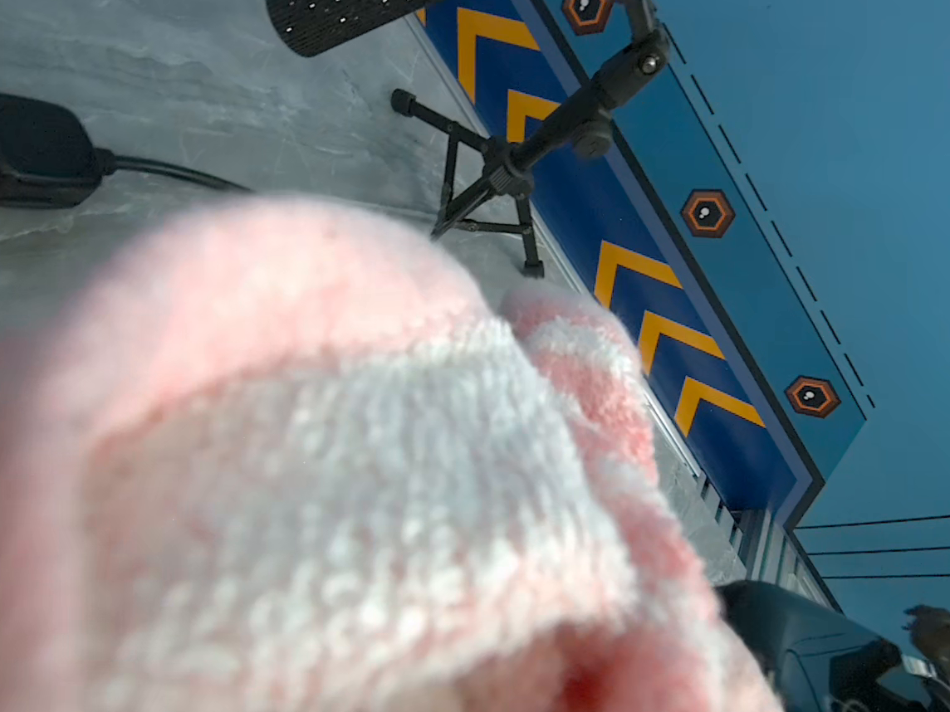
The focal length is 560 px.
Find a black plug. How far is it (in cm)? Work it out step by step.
Position in the image: (29, 159)
Edges: (20, 207), (37, 99)
Apparent size = √((37 − 20)² + (207 − 99)²) = 109 px
Real size ≈ 4.4 cm
Depth = focal length × real size / apparent size = 560 × 4.4 / 109 = 22.6 cm
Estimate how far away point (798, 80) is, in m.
0.418
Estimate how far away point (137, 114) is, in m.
0.301
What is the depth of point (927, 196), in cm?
41.3
